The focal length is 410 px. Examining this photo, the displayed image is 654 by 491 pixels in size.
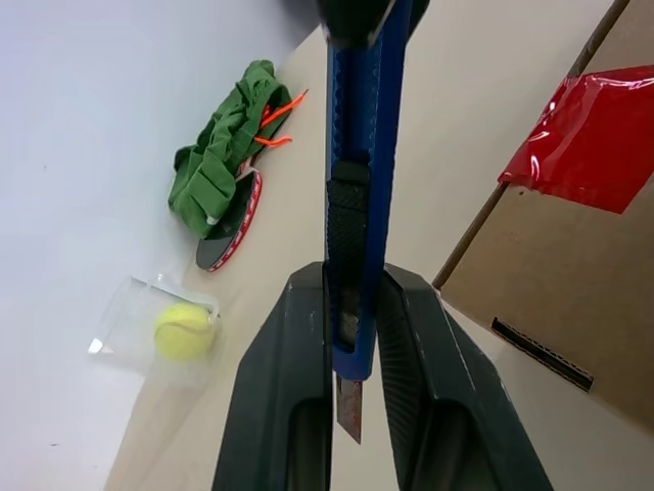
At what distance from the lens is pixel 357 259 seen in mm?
84

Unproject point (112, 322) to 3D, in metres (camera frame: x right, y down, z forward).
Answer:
(-0.214, 0.078, 0.403)

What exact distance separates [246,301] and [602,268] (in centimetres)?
37.0

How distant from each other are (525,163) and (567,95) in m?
0.028

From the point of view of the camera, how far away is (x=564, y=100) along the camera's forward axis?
5.39 inches

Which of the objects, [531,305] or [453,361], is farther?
[531,305]

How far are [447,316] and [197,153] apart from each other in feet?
2.067

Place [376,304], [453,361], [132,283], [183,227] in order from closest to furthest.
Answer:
[453,361], [376,304], [132,283], [183,227]

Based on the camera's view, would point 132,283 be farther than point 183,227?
No

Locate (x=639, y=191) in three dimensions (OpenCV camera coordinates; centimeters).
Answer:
(8.3, -1.4, 10.3)

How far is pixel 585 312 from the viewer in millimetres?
100

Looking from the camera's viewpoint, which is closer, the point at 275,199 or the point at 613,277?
the point at 613,277

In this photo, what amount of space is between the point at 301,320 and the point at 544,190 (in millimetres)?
99

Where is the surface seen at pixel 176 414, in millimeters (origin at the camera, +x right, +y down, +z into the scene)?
(-168, 192, 451)

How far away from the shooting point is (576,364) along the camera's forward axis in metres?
0.095

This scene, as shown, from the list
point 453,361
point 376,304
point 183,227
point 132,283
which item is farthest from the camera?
point 183,227

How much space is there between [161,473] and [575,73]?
478 millimetres

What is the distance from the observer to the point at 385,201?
0.259 feet

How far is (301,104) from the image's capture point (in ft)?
1.981

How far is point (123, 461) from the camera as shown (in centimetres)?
52.7

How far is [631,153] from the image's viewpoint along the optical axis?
11.0 cm

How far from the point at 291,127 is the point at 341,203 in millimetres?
539

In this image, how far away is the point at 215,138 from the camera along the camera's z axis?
62.0 centimetres
